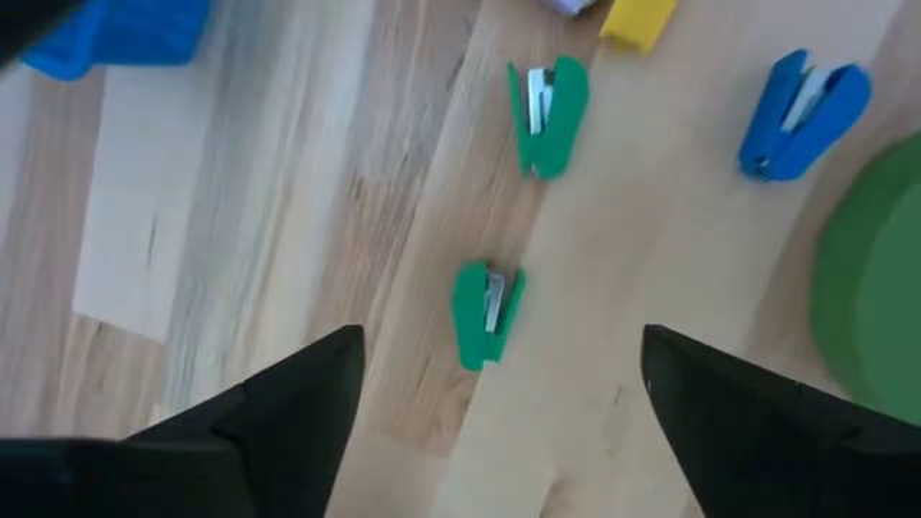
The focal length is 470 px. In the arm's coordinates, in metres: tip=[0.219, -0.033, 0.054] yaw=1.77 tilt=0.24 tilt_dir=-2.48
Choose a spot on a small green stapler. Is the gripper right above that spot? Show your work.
Small green stapler: pixel (490, 312)
Going straight down, the gripper lands at: (510, 293)
Offset right in the image ≈ -0.007 m
Offset up in the image ≈ -0.006 m
Image right, in the arm's axes = (cos(yaw), sin(yaw)) = (cos(1.77), sin(1.77)) = (-0.198, 0.980)
Image up, in the arm's axes = (-sin(yaw), cos(yaw)) = (-0.980, -0.198)
Move = offset right × image right + offset up × image up = -0.007 × (-0.198, 0.980) + (-0.006) × (-0.980, -0.198) = (0.007, -0.006) m
New position = tip + move = (0.219, -0.033) + (0.007, -0.006) = (0.226, -0.039) m
Distance to move = √(0.007² + (-0.006)²) = 0.009 m
Lined up (within 0.02 m)? 0.009 < 0.02, so yes
